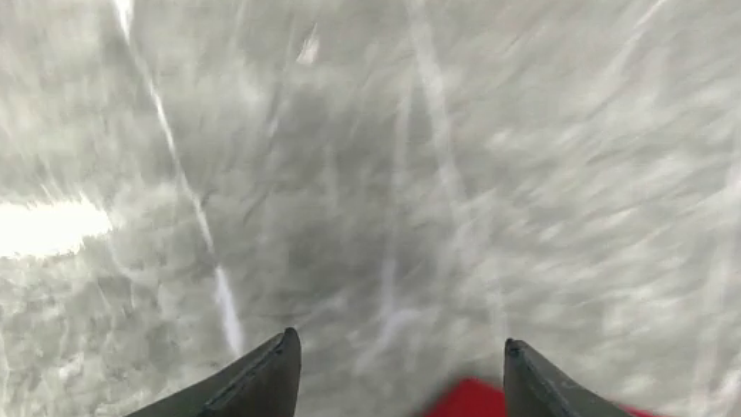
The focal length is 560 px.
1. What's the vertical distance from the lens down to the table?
20.3 centimeters
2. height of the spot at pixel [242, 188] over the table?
0.0 centimeters
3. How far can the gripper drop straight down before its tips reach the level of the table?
7.0 centimeters
